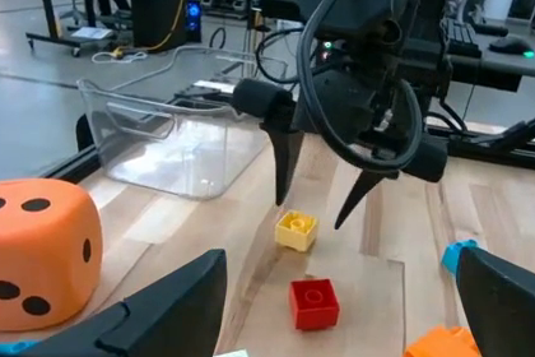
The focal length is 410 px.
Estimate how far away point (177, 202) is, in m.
0.440
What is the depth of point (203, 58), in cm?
368.2
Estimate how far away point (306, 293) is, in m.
0.312
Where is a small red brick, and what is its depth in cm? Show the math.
Location: (313, 304)
Edge pixels: (311, 279), (317, 329)
Apparent size = sqrt((317 - 311)**2 + (329 - 279)**2) = 50 px
True size ~ 3.7 cm
Depth = focal length * true size / apparent size = 410 * 3.7 / 50 = 30.3 cm
